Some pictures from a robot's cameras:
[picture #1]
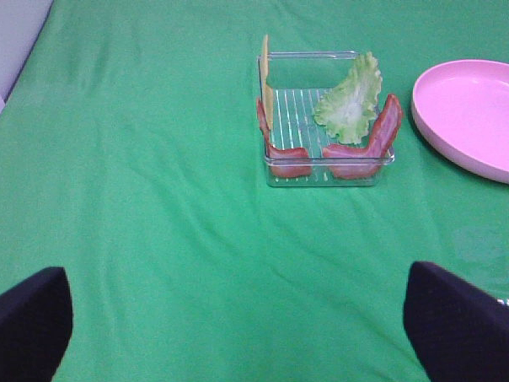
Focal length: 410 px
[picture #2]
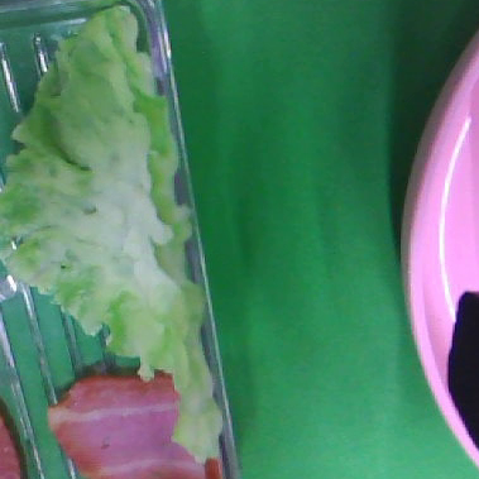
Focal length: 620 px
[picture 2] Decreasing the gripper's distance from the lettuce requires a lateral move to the left.
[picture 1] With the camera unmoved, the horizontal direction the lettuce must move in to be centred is left.
